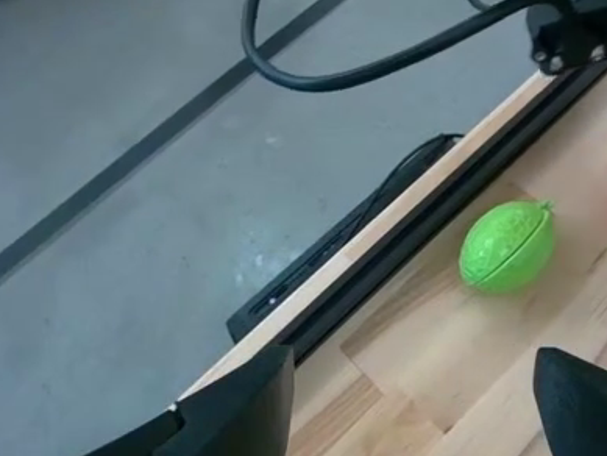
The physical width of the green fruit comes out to two inches.
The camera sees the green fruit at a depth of twelve inches.
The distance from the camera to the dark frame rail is thirteen inches.
